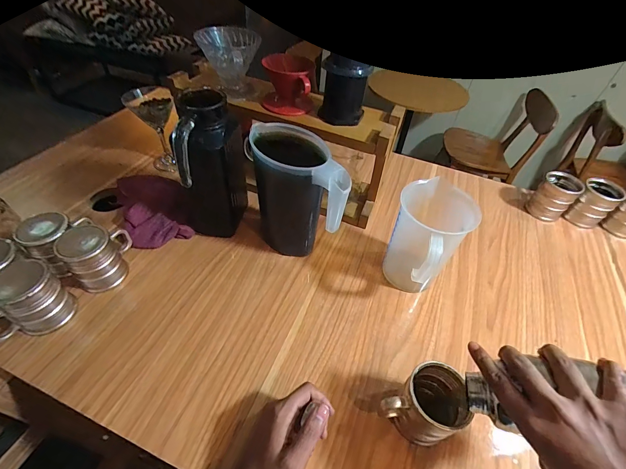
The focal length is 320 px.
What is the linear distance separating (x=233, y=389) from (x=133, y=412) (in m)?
0.12

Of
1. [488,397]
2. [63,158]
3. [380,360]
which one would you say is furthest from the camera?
[63,158]

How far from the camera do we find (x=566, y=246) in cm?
68.2

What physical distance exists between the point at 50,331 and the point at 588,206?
1050mm

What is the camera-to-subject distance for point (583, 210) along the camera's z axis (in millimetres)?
718

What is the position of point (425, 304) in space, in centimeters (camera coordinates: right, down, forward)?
(19.7, 12.3, 55.4)

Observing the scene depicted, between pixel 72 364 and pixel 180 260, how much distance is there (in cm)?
21.5

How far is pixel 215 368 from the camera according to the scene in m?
0.45

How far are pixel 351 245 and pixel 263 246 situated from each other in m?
0.17

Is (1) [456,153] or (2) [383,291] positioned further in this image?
(1) [456,153]

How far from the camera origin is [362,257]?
24.33 inches

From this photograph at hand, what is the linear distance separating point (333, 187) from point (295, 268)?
20.0cm

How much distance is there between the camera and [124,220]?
62.0 cm

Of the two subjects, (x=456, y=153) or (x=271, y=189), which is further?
(x=456, y=153)

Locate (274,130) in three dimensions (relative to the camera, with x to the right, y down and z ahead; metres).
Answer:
(-0.062, -0.170, 0.519)

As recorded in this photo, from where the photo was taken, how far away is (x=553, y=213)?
2.404 ft

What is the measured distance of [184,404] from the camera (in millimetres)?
419

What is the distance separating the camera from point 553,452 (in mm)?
255

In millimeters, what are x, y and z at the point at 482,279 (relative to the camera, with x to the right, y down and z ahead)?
(322, 85, 604)

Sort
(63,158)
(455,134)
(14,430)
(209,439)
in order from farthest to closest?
1. (455,134)
2. (63,158)
3. (14,430)
4. (209,439)

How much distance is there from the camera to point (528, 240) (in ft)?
2.25

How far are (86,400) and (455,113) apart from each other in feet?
8.46

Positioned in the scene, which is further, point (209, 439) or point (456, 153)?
point (456, 153)
